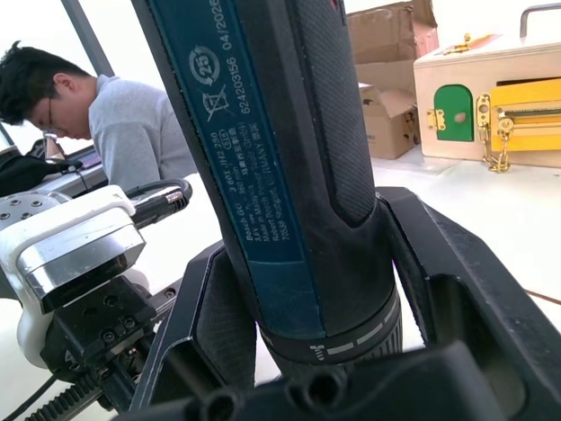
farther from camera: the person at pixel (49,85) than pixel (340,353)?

Yes.

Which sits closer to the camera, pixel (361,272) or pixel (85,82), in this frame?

Pixel (361,272).

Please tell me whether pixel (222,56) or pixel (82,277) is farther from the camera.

Pixel (82,277).

